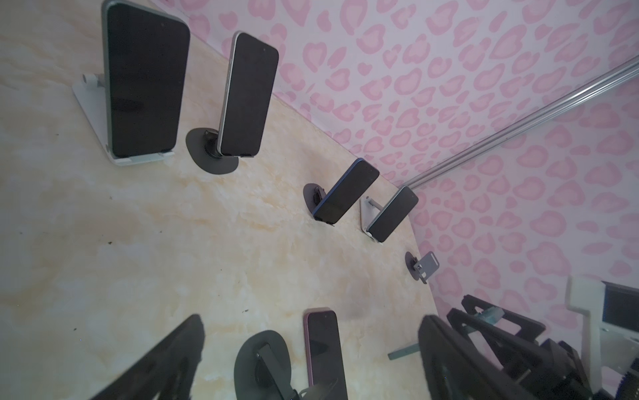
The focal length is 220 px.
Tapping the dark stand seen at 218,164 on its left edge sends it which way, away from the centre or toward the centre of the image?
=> Toward the centre.
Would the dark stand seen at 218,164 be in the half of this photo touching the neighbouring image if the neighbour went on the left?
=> Yes.
